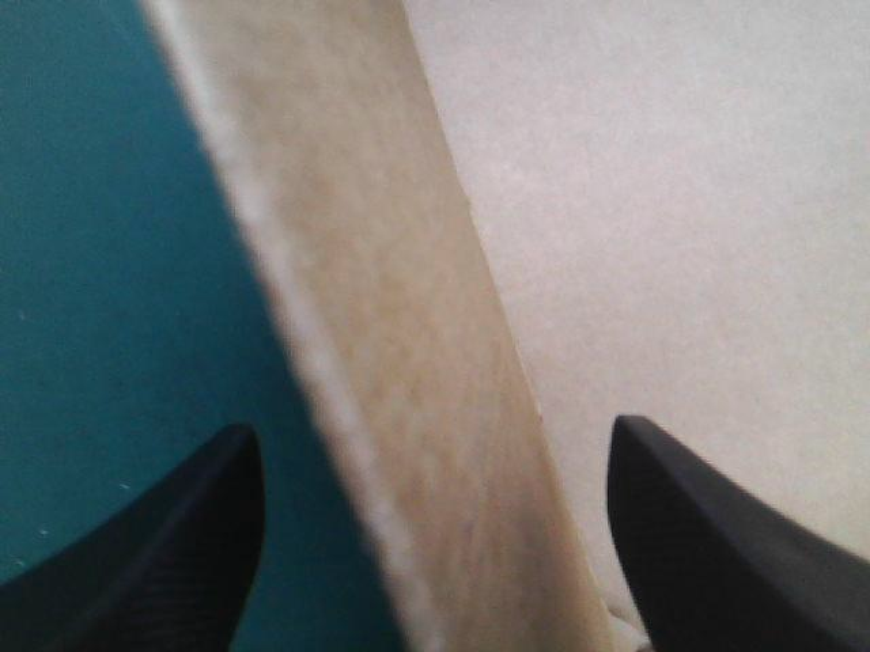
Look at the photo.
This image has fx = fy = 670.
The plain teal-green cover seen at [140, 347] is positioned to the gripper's left.
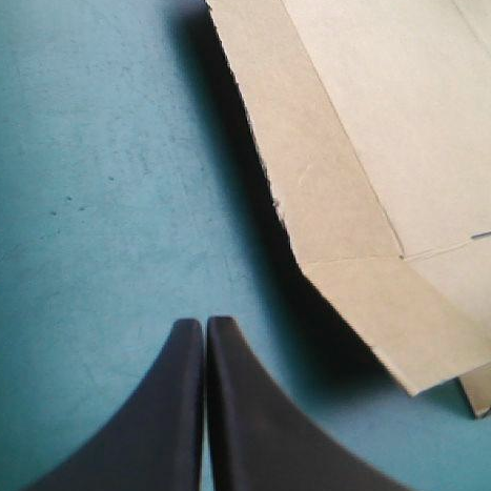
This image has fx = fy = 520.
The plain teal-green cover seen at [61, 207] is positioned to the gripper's left.
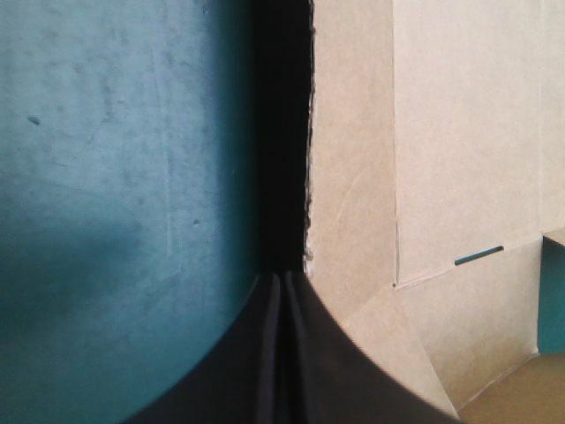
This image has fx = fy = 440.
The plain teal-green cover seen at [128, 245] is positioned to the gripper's left.
